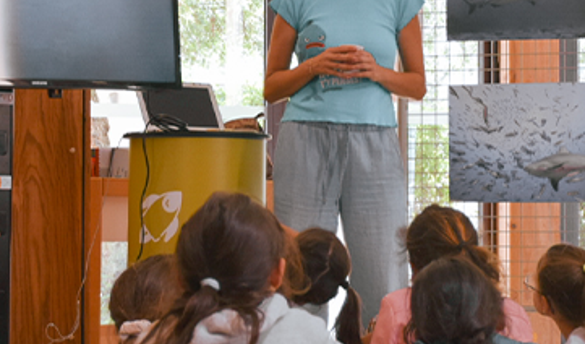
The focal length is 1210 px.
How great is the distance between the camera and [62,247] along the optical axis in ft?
14.5

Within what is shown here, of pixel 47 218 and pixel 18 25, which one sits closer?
pixel 18 25

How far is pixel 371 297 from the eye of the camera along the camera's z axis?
3.18 meters

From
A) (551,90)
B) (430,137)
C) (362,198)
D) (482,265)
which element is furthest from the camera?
(430,137)

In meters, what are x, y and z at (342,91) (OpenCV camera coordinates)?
(0.13, -0.21, 3.23)

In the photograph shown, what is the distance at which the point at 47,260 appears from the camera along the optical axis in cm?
443

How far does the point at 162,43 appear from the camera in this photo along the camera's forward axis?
384 centimetres

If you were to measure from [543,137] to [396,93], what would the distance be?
3.81ft

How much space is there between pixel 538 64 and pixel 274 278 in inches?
127

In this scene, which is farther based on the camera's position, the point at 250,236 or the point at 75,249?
the point at 75,249

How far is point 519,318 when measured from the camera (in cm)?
265

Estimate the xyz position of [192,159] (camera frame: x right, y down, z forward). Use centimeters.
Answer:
(-27, -3, 337)

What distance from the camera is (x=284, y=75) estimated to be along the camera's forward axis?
3290 mm

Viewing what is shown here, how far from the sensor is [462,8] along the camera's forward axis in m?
4.37

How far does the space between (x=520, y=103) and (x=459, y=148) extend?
277mm

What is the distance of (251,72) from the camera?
4.99 m

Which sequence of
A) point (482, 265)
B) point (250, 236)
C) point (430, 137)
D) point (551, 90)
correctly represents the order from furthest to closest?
point (430, 137), point (551, 90), point (482, 265), point (250, 236)

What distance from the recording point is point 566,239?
509 centimetres

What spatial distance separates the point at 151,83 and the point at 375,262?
105cm

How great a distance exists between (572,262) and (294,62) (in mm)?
2504

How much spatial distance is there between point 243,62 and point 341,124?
1.82m

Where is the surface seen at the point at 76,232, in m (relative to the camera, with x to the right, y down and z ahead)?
(-0.76, 0.21, 4.42)

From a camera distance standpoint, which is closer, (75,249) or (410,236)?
(410,236)
